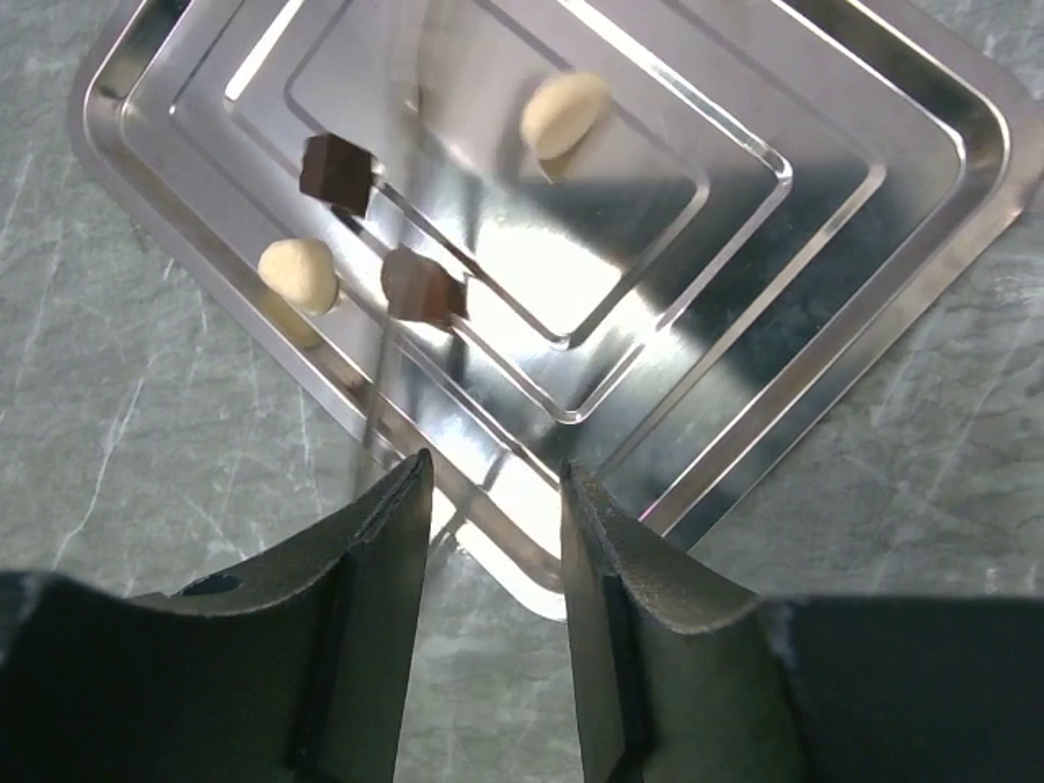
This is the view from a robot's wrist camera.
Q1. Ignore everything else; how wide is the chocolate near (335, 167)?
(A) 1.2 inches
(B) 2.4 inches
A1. A

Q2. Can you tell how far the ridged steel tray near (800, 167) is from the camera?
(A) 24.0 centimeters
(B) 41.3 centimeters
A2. A

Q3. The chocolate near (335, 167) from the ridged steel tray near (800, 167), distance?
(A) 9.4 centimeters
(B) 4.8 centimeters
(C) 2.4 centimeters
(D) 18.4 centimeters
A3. D

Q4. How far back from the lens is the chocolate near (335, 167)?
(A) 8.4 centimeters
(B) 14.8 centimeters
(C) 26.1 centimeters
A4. C

